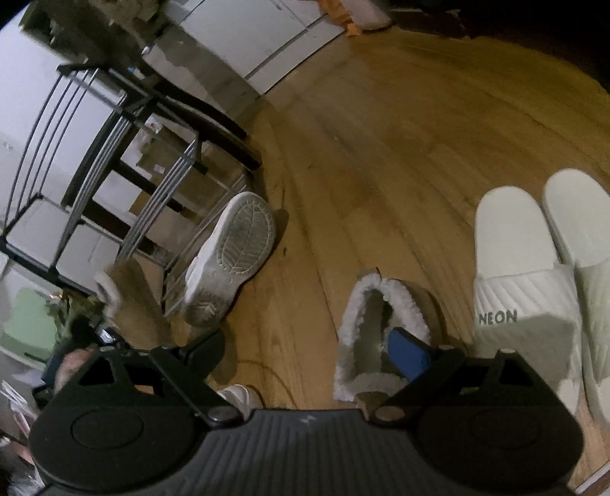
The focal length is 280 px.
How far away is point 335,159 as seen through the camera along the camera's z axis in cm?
56.2

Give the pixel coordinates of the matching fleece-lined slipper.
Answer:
[377,305]

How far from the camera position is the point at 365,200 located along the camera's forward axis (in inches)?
17.87

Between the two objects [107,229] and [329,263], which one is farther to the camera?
[107,229]

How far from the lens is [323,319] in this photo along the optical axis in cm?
39.3

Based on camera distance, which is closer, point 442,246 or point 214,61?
point 442,246

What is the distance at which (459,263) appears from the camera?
30.3cm

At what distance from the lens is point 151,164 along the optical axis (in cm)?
128.8

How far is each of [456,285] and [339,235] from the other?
209mm

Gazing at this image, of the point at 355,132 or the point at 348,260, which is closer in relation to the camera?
the point at 348,260

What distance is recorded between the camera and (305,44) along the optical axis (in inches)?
41.78

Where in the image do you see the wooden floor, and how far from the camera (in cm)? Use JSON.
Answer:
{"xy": [381, 152], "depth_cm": 48.5}

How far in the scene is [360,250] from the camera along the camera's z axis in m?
0.41

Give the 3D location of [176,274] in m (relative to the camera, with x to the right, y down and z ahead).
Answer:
(-0.392, 0.041, 0.804)

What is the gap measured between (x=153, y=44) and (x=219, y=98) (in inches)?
17.79

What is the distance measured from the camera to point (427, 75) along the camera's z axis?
20.19 inches

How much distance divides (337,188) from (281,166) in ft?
0.79

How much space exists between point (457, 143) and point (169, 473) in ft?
1.61

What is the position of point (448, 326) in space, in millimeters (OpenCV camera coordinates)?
(156, 71, 280)
